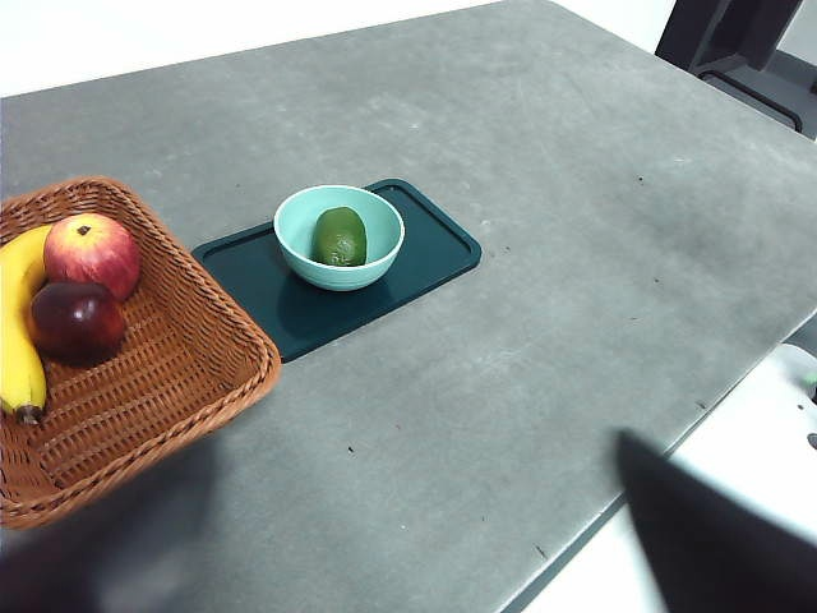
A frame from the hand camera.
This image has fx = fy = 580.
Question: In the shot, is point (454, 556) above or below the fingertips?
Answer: below

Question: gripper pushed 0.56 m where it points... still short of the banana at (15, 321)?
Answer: nope

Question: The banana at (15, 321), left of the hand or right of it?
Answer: left

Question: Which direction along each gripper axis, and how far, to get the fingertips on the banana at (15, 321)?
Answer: left: 0.299 m, down: 0.090 m, forward: 0.295 m

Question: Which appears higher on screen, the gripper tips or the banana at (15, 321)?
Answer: the banana at (15, 321)

